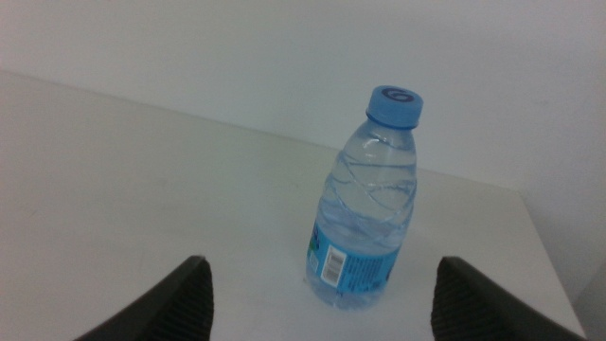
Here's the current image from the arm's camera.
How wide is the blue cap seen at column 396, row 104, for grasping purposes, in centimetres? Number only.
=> 2.9
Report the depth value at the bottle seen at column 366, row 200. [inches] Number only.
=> 10.5
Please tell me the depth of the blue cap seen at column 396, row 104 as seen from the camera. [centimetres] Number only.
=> 23.9
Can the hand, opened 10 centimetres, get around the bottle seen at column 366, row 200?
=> yep
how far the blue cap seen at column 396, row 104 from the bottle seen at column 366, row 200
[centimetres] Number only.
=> 6.3
